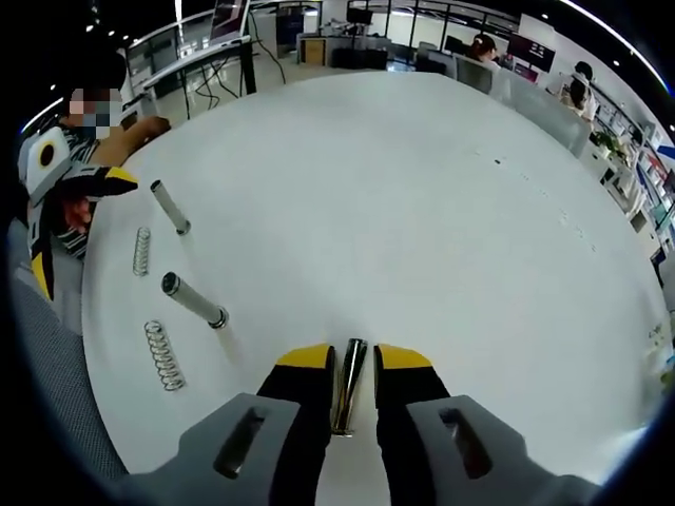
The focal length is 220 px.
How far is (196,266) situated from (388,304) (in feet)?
0.49

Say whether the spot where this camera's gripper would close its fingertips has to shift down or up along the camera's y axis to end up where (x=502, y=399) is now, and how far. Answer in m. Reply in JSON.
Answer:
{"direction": "down", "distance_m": 0.042}

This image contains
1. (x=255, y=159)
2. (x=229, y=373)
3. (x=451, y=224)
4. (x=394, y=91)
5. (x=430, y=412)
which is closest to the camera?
(x=430, y=412)

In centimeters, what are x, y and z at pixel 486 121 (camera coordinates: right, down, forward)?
(33.0, -30.1, 38.6)

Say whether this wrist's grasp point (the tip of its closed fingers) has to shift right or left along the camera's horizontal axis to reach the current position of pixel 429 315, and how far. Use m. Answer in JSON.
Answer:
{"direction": "right", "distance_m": 0.052}

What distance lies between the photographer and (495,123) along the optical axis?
0.39 meters

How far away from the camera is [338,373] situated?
0.12m

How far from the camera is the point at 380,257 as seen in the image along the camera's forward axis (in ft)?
0.53

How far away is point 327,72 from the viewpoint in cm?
299.5

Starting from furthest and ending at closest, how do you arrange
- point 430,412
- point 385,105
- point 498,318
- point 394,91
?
point 394,91, point 385,105, point 498,318, point 430,412

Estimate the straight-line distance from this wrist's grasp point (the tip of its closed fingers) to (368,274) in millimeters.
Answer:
54

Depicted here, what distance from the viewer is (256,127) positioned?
0.941ft

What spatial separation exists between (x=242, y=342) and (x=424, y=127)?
14.51 inches

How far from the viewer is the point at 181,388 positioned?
9.7 centimetres

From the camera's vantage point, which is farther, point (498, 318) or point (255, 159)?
point (255, 159)

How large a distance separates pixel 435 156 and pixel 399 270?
180mm

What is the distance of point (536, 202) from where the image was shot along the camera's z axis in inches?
8.74

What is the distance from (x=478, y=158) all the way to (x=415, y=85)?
0.39m

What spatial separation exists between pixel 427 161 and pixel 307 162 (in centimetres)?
14.1

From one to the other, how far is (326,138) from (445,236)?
7.48 inches

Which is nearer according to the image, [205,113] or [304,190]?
[304,190]

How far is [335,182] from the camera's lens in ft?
0.69

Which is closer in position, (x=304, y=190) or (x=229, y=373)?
(x=229, y=373)

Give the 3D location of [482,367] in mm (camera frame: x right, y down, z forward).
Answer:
(92, 80, 115)

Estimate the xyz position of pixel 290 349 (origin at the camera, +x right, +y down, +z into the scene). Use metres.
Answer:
(-0.034, 0.060, 0.123)

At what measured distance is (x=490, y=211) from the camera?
0.657ft

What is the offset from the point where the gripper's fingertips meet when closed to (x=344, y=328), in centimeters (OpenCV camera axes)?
(-0.5, -1.3, 0.7)
